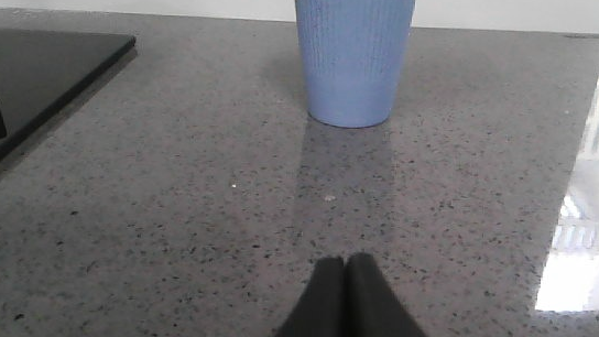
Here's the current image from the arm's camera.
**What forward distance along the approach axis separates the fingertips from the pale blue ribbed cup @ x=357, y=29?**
Approx. 204 millimetres.

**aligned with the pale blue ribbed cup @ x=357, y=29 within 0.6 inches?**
No

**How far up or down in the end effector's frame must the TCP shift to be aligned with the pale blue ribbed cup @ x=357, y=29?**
28 millimetres up.

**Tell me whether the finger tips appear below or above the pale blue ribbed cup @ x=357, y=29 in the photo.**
Below.

